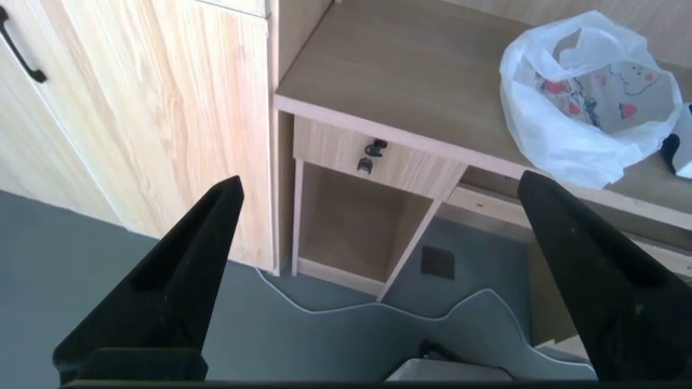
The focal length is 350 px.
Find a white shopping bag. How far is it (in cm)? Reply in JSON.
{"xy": [591, 98], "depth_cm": 64.2}
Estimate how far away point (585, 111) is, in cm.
63.0
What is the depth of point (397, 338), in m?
1.053
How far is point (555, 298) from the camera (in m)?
1.041
